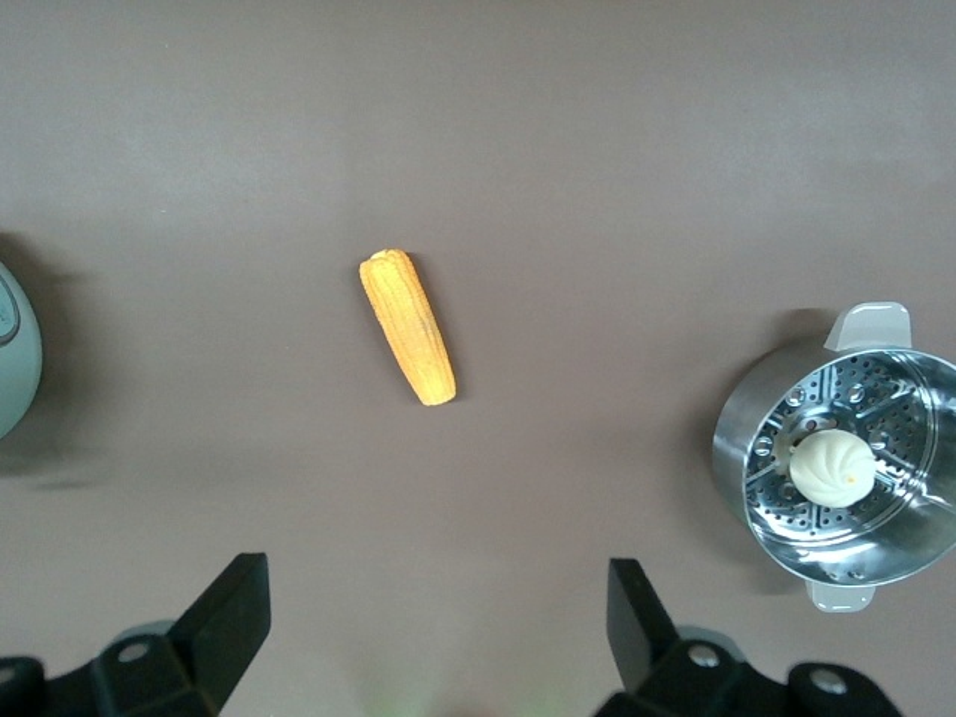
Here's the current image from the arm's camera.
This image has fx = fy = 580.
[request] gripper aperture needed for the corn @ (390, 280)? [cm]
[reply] Approximately 4.6 cm.
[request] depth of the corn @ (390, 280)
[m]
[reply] Approximately 0.528 m.
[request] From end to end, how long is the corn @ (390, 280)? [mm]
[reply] Approximately 154 mm.
